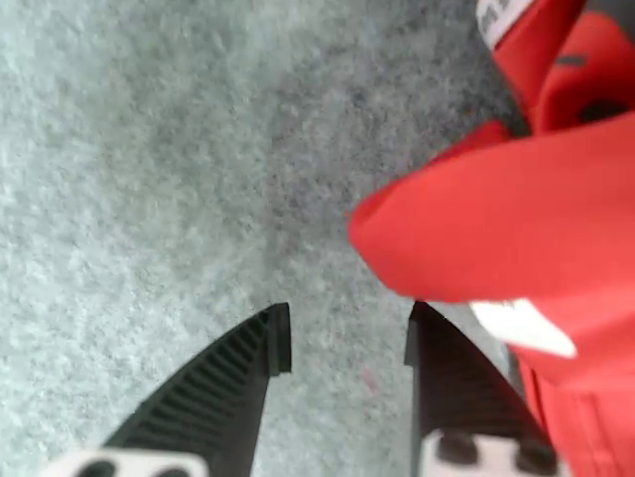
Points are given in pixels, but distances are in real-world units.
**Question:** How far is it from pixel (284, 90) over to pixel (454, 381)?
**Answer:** Just about 0.102 metres.

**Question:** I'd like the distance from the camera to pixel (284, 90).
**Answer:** I'd say 0.147 metres.

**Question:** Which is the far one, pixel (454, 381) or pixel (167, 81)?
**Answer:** The more distant is pixel (167, 81).

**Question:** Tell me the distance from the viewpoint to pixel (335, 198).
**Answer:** Depth: 0.153 metres.

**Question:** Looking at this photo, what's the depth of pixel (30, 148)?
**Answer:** Roughly 0.163 metres from the viewpoint.

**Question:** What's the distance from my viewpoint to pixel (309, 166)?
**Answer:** 0.152 metres.

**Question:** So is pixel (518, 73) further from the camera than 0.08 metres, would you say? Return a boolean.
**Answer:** True

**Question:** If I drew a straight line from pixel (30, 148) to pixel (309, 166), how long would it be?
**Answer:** I'd say 0.103 metres.

